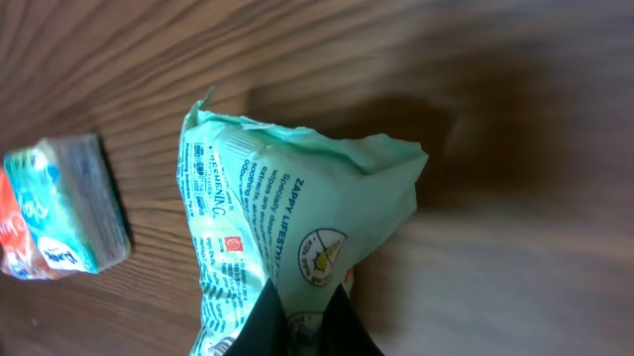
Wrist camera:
Operator: How far does the arm still need to advance before the fingertips are even with the teal packet near (55, 169), in centimetres?
Robot: The forward distance from the fingertips along the approach axis to the teal packet near (55, 169) is 7.4 cm.
Operator: Horizontal and vertical move so the jaws point at the teal packet near (55, 169), in centimetres?
Robot: To point right at the teal packet near (55, 169), I need to shift 13.0 cm left and 0.8 cm up.
